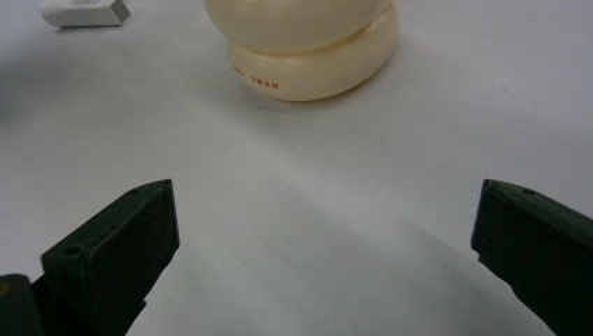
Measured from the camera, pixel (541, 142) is 5.3 inches away.
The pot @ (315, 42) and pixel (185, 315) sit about 5.1 inches from each other.
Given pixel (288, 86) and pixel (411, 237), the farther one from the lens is pixel (288, 86).
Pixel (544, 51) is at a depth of 6.4 inches.
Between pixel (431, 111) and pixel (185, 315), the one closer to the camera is pixel (185, 315).
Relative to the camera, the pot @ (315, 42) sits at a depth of 5.5 inches.
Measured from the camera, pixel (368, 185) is 5.5 inches away.
